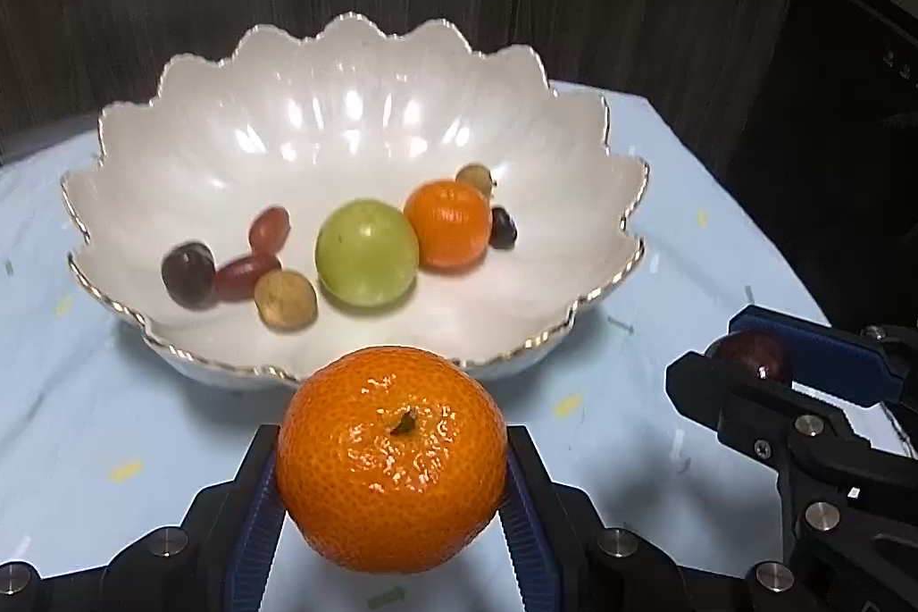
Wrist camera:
Query: If the green fruit at (364, 255) and the big mandarin at (389, 444) were slid sideways until both sat on one line of sight from the camera, which would block the view of the other, the big mandarin at (389, 444) or the green fruit at (364, 255)?
Result: The big mandarin
Query: If someone viewed this photo upside down, would the green fruit at (364, 255) look lower than the big mandarin at (389, 444) to them?
Result: Yes
